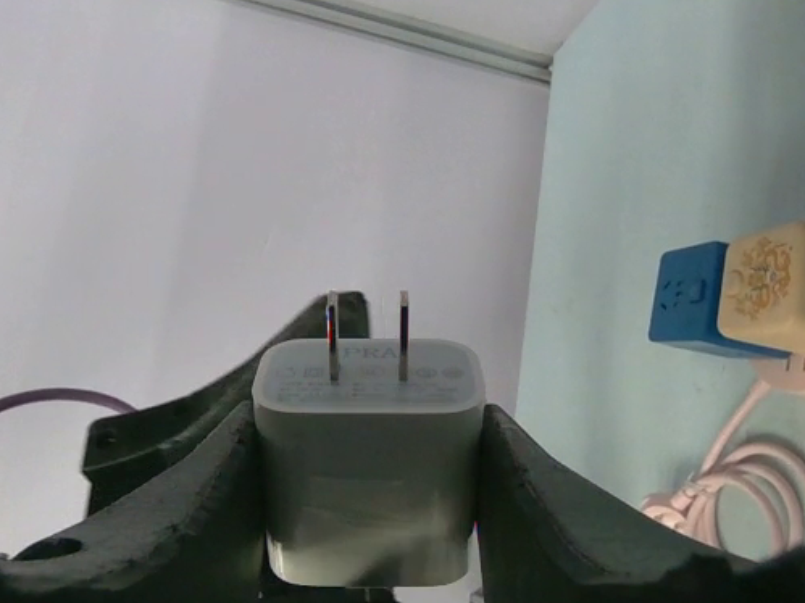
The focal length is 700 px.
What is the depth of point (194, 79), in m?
0.897
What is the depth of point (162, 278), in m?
0.849
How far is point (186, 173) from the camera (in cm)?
87.5
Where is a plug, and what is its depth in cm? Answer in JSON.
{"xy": [368, 405], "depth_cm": 12.1}
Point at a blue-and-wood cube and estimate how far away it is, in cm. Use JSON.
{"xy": [681, 328], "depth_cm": 41.0}
